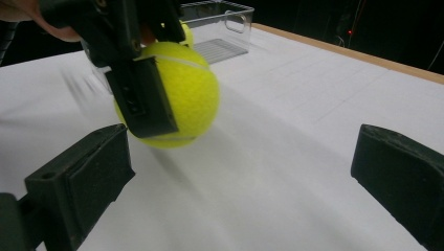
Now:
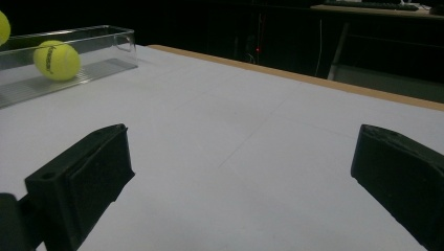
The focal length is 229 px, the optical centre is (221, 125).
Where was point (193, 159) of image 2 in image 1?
[373, 223]
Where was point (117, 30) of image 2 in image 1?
[231, 7]
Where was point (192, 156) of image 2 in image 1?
[369, 216]
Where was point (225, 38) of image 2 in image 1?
[318, 16]
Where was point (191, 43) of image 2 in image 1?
[277, 20]
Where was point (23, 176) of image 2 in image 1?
[154, 202]
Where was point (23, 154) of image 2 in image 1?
[148, 165]
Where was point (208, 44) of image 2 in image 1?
[296, 22]
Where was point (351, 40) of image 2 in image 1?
out of view
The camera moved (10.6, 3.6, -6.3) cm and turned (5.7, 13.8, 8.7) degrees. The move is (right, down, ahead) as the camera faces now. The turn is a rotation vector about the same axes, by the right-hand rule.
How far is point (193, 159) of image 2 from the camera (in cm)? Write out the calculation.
Same point in image 1: (373, 223)
Lens distortion: small
Without the rotation = (373, 223) rotated by (-5.7, -13.8, -8.7) degrees = (321, 218)
Parallax in x = 321 - 193 = 128 px
Pixels from centre = 321 - 221 = 100 px
Depth = (focal length × move right - pixels from centre × move ahead) / parallax = (229 × 10.6 - 100 × (-6.3)) / 128 = (2427.4 - (-630)) / 128 = 3057.4 / 128 = 23.9 cm
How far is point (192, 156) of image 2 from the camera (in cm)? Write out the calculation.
Same point in image 1: (369, 216)
Lens distortion: small
Without the rotation = (369, 216) rotated by (-5.7, -13.8, -8.7) degrees = (316, 213)
Parallax in x = 316 - 192 = 124 px
Pixels from centre = 316 - 221 = 95 px
Depth = (focal length × move right - pixels from centre × move ahead) / parallax = (229 × 10.6 - 95 × (-6.3)) / 124 = (2427.4 - (-598.5)) / 124 = 3025.9 / 124 = 24.4 cm
